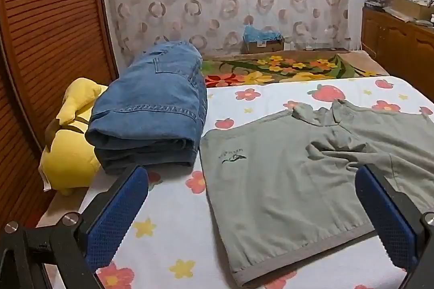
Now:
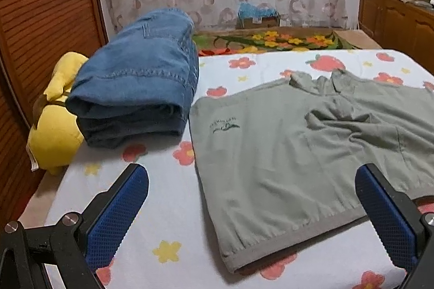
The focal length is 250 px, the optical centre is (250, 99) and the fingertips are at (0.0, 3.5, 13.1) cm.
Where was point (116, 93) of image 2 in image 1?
[133, 128]
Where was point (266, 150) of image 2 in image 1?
[270, 179]
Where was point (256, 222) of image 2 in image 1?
[261, 243]
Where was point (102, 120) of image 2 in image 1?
[119, 150]
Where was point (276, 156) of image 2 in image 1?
[279, 184]
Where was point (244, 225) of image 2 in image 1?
[251, 246]
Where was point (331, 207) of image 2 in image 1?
[328, 229]
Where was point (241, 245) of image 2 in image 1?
[248, 263]
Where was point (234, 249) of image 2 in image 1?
[242, 266]
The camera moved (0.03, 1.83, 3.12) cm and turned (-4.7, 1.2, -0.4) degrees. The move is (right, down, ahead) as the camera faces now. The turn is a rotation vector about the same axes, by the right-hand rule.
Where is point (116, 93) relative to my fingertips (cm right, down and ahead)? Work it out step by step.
Same point in image 1: (133, 128)
Lens distortion: too large to triangulate
Estimated depth ≈ 26.1 cm
Right of the camera ≈ -15.6 cm
Down from the camera ≈ -0.7 cm
Offset = (right, down, depth) - fingertips = (-15.6, -0.7, 26.1) - (0.0, 3.5, 13.1) = (-15.6, -4.2, 13.0) cm
Between the fingers? no
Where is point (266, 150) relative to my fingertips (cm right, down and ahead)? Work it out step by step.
Same point in image 1: (270, 179)
Lens distortion: small
Corrected for the turn = (270, 179) rotated by (4.7, -1.2, 0.4) degrees = (264, 157)
Disparity in y = 157 - 150 = 7 px, too small to triangulate
Estimated depth ≈ 27.9 cm
Right of the camera = (x - centre x) · depth / focal length = (266 - 250) · 27.9 / 250 = 1.8 cm
Down from the camera = (y - centre y) · depth / focal length = (150 - 99) · 27.9 / 250 = 5.7 cm
Offset = (right, down, depth) - fingertips = (1.8, 5.7, 27.9) - (0.0, 3.5, 13.1) = (1.8, 2.2, 14.8) cm
Between the fingers? no
